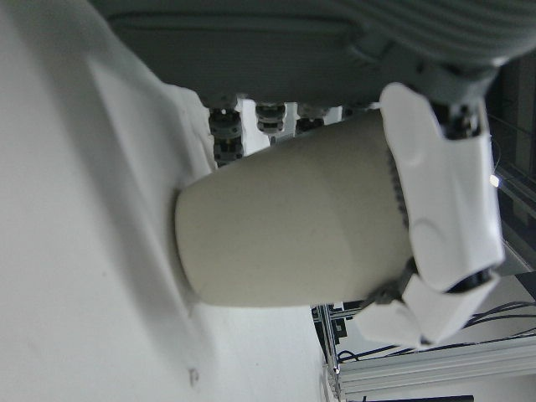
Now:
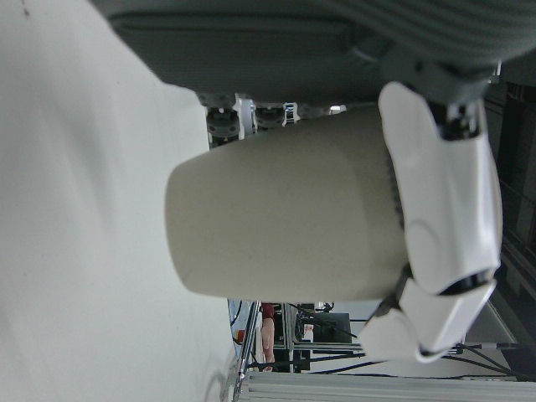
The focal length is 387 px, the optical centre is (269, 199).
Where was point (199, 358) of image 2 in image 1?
[313, 369]
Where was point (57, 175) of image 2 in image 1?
hidden
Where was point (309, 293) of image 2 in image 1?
moved
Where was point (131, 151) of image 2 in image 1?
hidden
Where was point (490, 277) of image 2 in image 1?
on the gripper
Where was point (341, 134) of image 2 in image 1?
moved
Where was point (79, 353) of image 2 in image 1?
out of view
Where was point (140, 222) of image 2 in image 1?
hidden
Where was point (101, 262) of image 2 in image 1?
[272, 323]
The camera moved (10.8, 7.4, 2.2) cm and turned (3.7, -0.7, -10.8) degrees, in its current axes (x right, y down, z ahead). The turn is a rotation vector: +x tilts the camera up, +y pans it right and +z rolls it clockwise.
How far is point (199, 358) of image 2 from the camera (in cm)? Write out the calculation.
Same point in image 1: (313, 369)
Lens distortion: small
Without the rotation = (313, 369) rotated by (-3.7, 0.7, 10.8) degrees = (283, 406)
Shift in x = 283 - 199 = 84 px
Pixels from centre = 283 - 269 = 14 px
Depth = (focal length * move right - pixels from centre * move ahead) / shift = (387 * 10.8 - 14 * 2.2) / 84 = (4179.6 - 30.8) / 84 = 4148.8 / 84 = 49.4 cm
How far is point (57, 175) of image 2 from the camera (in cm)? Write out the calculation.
Same point in image 1: hidden, so can't triangulate
Depth by eye ≈ 23.9 cm
